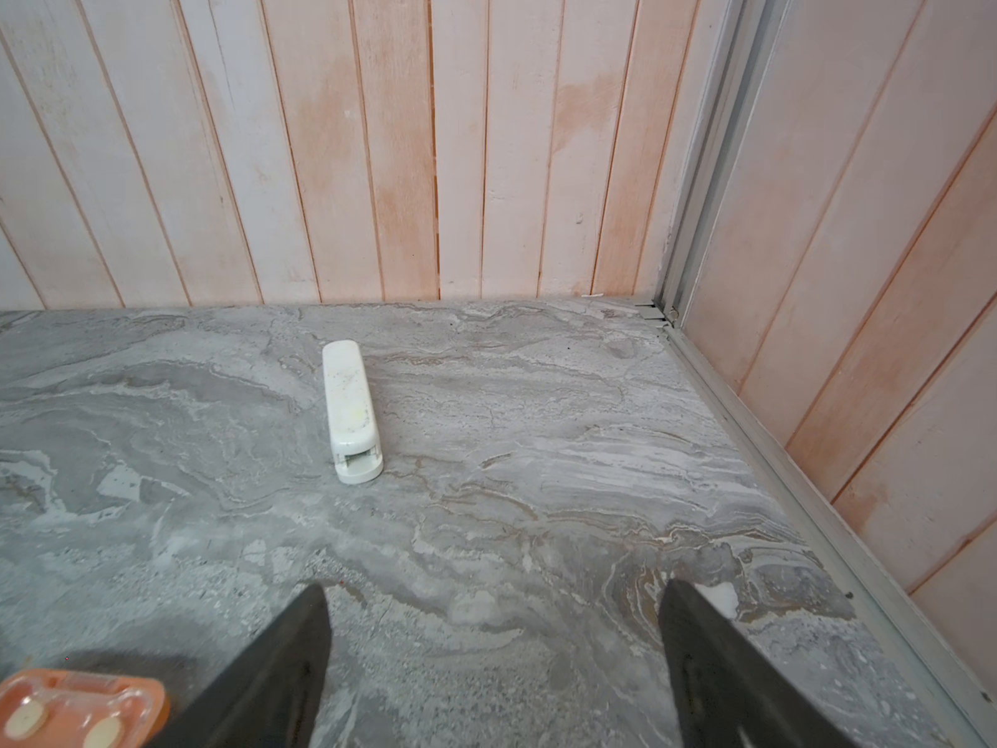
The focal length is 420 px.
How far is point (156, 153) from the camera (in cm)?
40.2
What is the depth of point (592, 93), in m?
0.40
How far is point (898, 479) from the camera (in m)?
0.29
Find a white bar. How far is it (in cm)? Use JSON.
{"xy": [349, 414], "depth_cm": 27.3}
